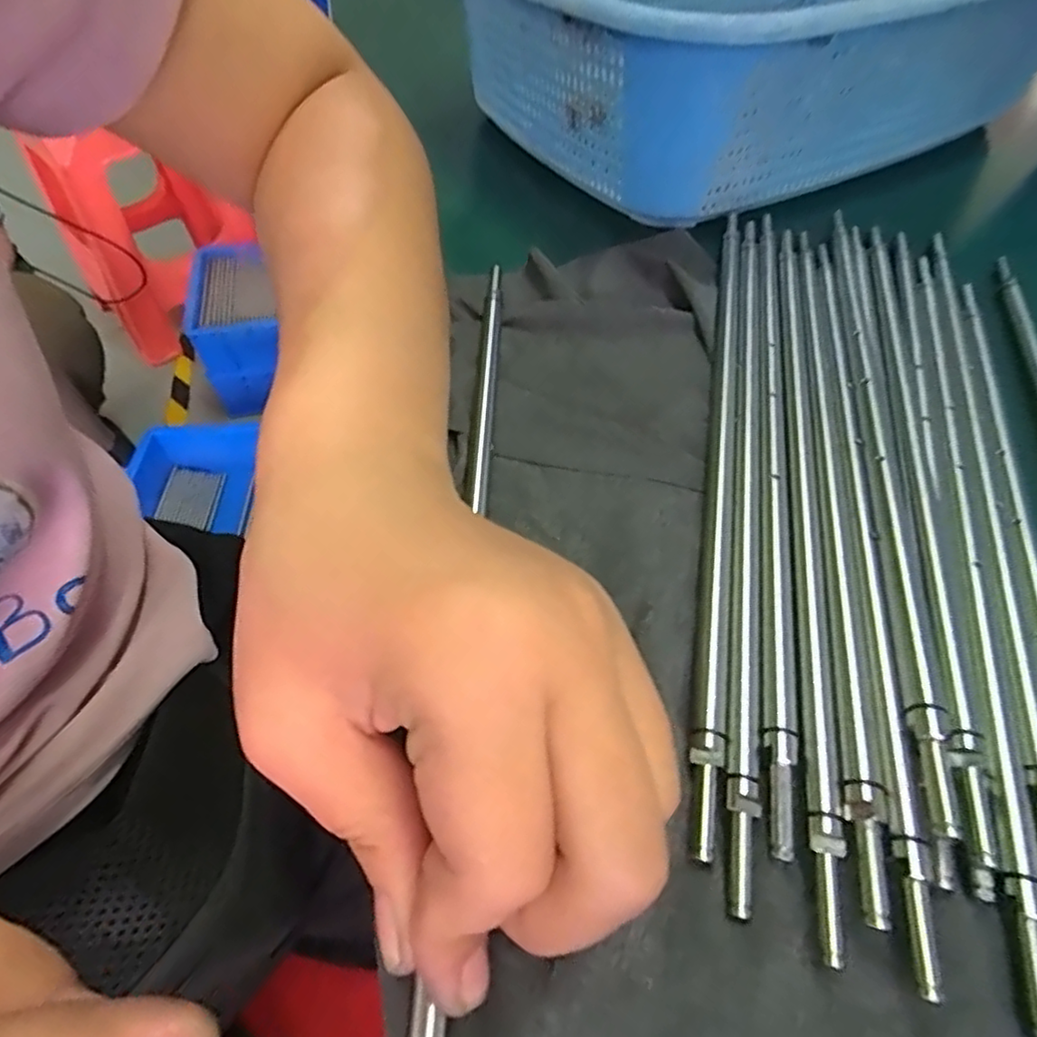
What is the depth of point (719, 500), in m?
0.207
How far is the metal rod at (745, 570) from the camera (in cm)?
20.6
